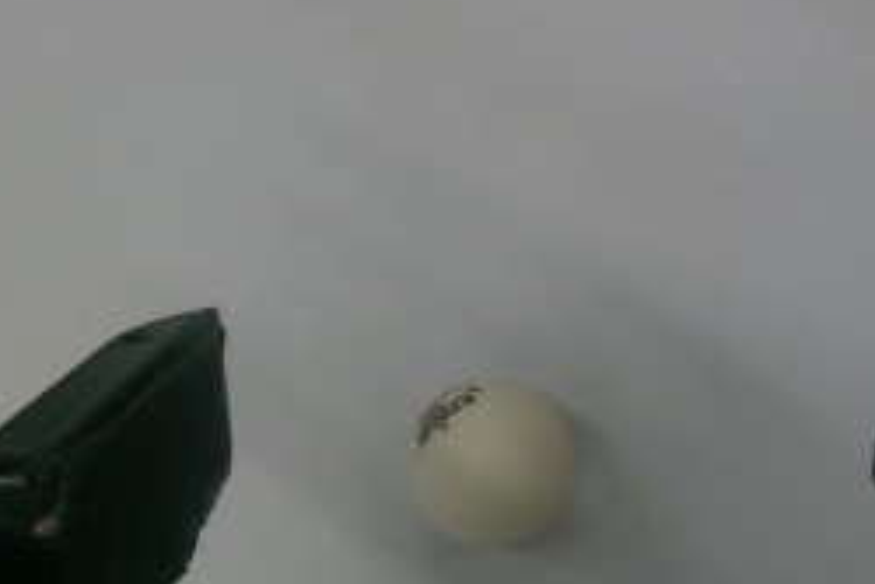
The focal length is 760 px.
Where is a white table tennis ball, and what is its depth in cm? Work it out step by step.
Position in the image: (495, 452)
Edges: (493, 379), (493, 543)
Span in the image = 543 - 379 = 164 px
Real span ≈ 3.8 cm
Depth = focal length · real span / span in the image = 760 · 3.8 / 164 = 17.6 cm
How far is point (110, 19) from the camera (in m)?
0.28
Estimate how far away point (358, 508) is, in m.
0.20
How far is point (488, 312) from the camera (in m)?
0.23
